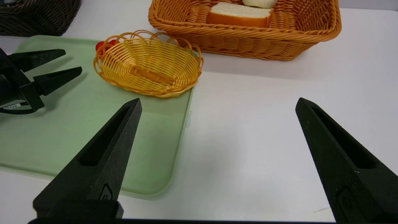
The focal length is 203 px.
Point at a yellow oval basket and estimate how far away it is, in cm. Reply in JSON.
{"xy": [149, 65], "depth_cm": 36.4}
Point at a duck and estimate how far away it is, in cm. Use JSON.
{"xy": [100, 45], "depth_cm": 36.2}
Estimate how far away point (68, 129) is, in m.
0.34
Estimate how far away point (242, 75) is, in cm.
36.8
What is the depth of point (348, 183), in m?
0.07
